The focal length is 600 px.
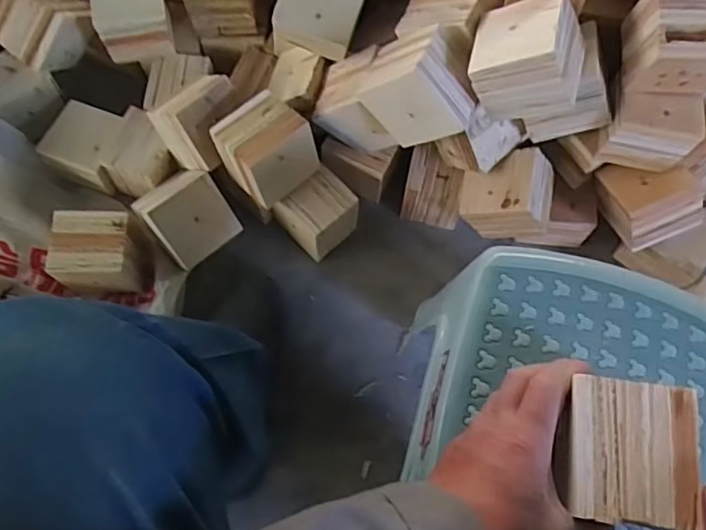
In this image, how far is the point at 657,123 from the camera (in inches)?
26.83

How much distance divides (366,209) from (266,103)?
0.751 feet

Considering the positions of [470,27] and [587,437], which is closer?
[587,437]

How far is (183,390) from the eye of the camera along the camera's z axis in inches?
14.46

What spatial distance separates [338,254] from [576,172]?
1.150ft

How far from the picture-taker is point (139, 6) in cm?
86.3

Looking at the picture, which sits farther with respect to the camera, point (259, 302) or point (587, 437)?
point (259, 302)

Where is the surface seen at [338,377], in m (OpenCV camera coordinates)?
(-0.020, 0.150, 0.803)

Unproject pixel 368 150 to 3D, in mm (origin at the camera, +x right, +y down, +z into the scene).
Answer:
(21, -154, 811)

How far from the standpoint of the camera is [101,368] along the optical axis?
301 mm

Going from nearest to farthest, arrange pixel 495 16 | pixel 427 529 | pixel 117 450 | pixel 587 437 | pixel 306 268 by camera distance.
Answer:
1. pixel 117 450
2. pixel 427 529
3. pixel 587 437
4. pixel 495 16
5. pixel 306 268

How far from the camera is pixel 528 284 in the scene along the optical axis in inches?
20.81

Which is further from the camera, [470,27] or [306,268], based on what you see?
[306,268]

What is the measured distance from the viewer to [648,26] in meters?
0.63

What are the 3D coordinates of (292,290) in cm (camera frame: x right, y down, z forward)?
(-8.5, 3.6, 84.0)

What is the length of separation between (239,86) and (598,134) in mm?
495

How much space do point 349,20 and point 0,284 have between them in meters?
0.62

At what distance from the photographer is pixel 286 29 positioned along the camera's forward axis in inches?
28.29

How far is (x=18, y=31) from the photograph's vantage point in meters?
0.89

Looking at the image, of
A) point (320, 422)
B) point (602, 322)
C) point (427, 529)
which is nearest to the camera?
point (427, 529)

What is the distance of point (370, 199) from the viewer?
90.9 centimetres

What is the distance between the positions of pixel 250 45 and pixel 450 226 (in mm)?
407

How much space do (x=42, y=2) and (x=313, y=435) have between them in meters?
0.71
